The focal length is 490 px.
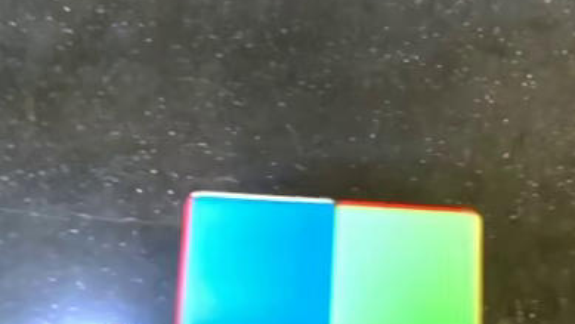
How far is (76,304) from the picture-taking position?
4.86 inches

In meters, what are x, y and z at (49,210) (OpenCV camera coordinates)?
(-0.063, 0.013, 0.128)

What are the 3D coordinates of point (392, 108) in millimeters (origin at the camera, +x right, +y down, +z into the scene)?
(29, -15, 136)

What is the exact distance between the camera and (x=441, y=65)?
13.9cm

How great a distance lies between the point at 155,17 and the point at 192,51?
0.01 meters

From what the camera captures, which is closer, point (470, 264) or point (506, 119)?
point (470, 264)

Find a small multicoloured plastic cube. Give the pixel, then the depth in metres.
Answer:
[328, 308], 0.076 metres

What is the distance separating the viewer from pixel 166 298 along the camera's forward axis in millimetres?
124

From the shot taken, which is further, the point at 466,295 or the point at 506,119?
the point at 506,119

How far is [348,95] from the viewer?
0.447ft

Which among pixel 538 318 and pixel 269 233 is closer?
pixel 269 233

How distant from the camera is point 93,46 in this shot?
138 mm

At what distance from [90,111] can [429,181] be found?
95 millimetres

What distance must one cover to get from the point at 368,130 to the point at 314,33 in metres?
0.03

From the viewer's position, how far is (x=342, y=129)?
0.440ft

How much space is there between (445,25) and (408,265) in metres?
0.09

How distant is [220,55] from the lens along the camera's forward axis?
0.14 m

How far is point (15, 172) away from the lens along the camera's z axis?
0.13 m
